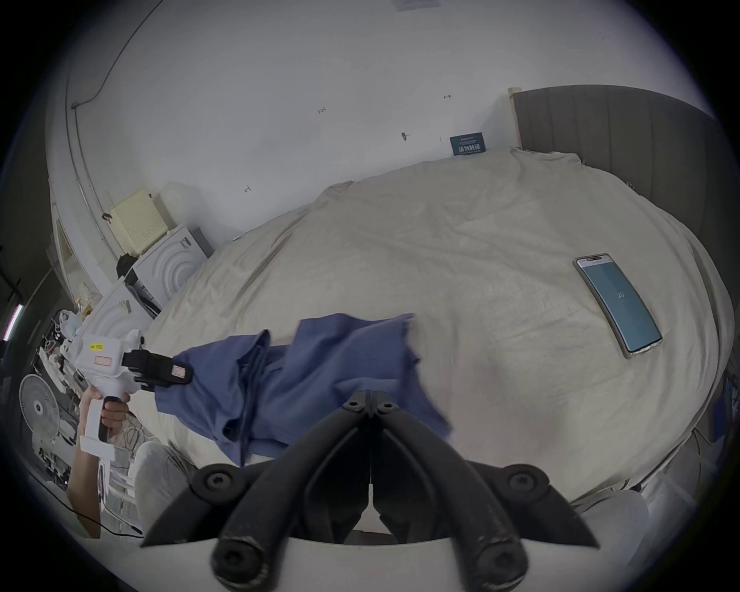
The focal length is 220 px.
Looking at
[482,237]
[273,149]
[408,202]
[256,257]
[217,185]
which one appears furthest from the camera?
[217,185]

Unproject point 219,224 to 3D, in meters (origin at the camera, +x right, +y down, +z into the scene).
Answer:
(-1.122, -0.532, 1.331)

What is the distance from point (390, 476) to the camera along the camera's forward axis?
7.0 centimetres

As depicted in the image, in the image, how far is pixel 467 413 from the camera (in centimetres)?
16.8

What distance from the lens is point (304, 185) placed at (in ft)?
3.656

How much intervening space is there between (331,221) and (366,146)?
0.607 meters

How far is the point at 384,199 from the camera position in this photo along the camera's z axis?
639 mm

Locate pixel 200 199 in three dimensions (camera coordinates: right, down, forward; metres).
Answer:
(-1.244, -0.710, 1.187)

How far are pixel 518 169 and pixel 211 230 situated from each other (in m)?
1.894

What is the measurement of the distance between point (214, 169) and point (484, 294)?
5.362ft

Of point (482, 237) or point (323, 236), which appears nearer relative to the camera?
point (482, 237)

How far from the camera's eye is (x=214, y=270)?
85.1cm

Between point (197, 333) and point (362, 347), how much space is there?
1.693ft

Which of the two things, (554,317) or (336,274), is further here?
(336,274)

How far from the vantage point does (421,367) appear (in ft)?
0.724

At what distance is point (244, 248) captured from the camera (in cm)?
87.4

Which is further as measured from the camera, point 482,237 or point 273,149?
point 273,149

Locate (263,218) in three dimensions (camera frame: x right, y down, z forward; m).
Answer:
(-0.698, -0.511, 1.272)

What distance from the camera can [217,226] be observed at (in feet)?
4.388

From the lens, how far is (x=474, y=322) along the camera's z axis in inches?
9.23

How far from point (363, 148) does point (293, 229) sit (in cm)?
60.3

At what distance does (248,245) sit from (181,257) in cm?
79.4

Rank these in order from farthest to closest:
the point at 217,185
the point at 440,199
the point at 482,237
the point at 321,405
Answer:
the point at 217,185 → the point at 440,199 → the point at 482,237 → the point at 321,405
